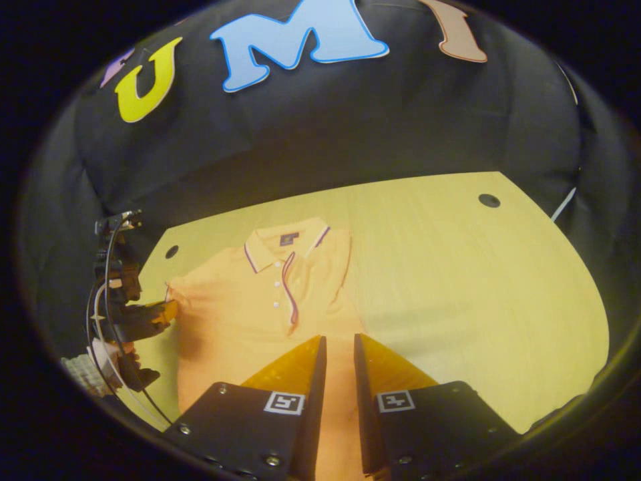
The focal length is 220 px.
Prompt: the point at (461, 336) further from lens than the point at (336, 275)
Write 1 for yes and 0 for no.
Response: 0

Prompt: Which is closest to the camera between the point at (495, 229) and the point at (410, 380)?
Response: the point at (410, 380)

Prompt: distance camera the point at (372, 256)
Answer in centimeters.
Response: roughly 34.8 centimeters

